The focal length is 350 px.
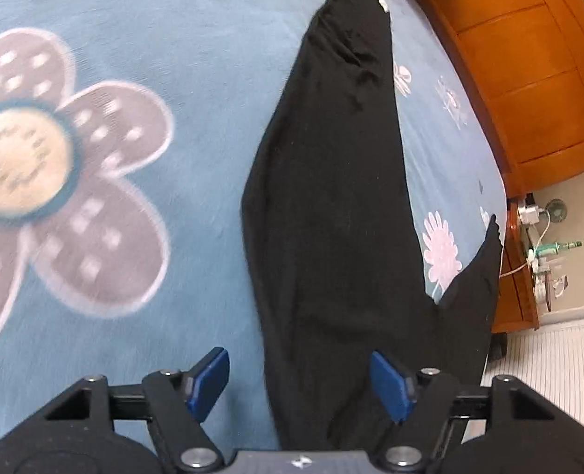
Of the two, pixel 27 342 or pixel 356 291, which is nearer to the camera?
pixel 27 342

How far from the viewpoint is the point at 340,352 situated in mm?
226

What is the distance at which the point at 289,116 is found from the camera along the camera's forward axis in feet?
0.81

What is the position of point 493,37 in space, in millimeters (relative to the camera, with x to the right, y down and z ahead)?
(658, -687, 867)

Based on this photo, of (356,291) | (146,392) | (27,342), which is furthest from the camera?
(356,291)

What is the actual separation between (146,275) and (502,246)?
880 mm

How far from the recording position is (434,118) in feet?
1.82

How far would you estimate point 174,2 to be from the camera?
0.632ft

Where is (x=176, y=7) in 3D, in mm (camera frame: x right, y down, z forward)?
(-81, -163, 193)

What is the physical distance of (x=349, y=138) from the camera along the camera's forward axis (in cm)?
30.6

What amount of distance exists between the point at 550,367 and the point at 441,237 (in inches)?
55.58

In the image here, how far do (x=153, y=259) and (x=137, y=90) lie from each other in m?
0.09

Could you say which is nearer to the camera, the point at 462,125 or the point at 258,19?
the point at 258,19

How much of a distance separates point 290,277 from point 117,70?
16.0cm

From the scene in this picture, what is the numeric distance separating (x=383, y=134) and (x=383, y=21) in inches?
12.34

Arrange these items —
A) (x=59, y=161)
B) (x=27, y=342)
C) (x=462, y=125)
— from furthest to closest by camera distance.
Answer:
(x=462, y=125) > (x=59, y=161) > (x=27, y=342)

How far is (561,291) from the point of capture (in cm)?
108.4

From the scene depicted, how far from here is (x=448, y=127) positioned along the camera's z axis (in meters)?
0.62

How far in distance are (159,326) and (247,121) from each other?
0.14 m

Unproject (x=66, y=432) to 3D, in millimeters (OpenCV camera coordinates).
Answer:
(-50, 41, 54)

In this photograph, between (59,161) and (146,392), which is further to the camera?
(59,161)

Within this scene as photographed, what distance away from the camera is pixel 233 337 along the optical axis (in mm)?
171

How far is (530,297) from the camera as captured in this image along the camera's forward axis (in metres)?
1.06
